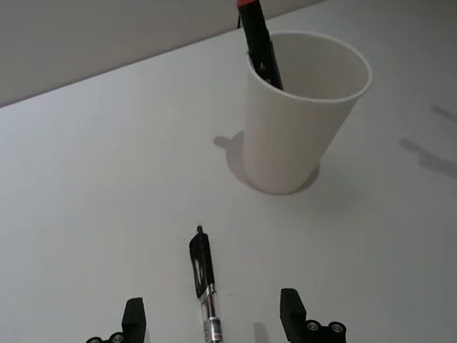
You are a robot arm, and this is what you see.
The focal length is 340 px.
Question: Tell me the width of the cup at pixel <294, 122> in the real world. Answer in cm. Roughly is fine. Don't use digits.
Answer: Seven centimetres.

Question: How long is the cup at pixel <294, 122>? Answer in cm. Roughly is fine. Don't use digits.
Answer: Twelve centimetres.

